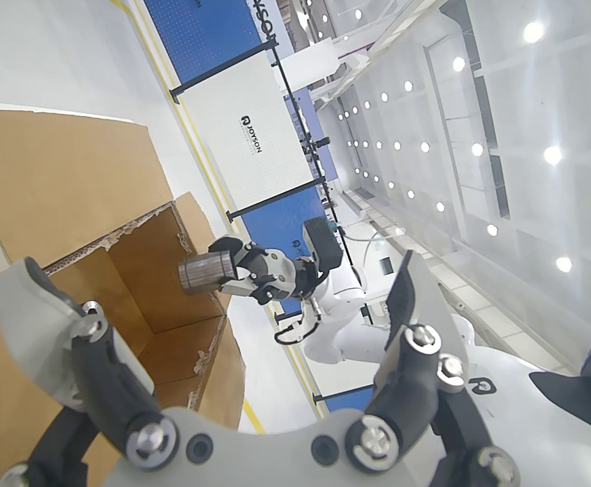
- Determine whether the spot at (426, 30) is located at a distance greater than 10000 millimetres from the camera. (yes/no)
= no
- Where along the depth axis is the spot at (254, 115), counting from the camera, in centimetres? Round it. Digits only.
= 292
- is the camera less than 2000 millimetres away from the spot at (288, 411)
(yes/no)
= no
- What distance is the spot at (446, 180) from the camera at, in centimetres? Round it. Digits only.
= 629
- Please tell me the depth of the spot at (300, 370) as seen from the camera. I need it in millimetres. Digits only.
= 3773
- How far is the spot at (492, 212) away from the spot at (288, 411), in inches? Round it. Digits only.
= 199
